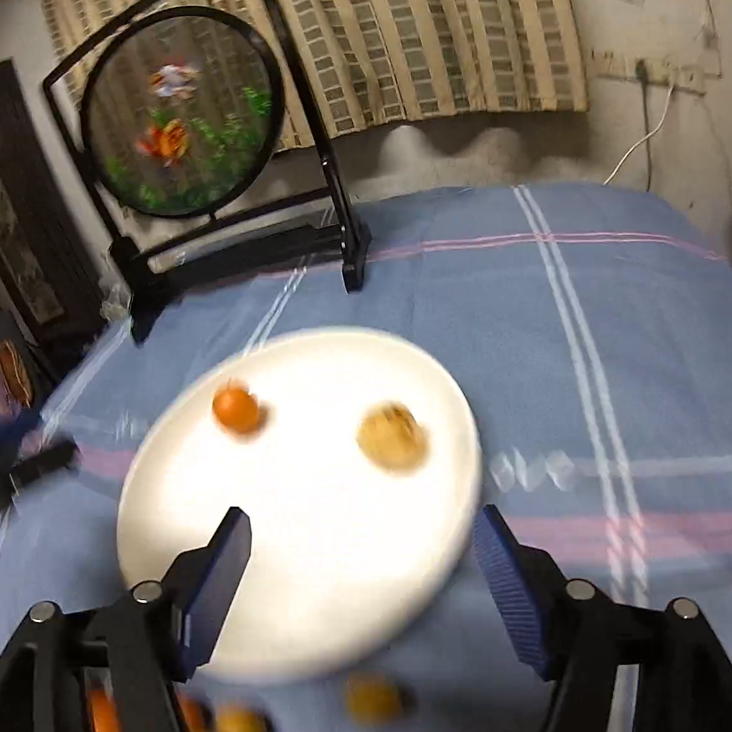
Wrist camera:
1. Do you think the orange at pixel (237, 409) or the white plate at pixel (306, 571) is closer to the camera?
A) the orange
B) the white plate
B) the white plate
2. What's the range from the camera to the black stand at pixel (185, 123)?
A) 207 mm
B) 77 mm
C) 127 mm
D) 339 mm
D) 339 mm
3. What depth does the camera see the yellow-brown fruit at pixel (391, 437) at?
A) 142 mm
B) 219 mm
B) 219 mm
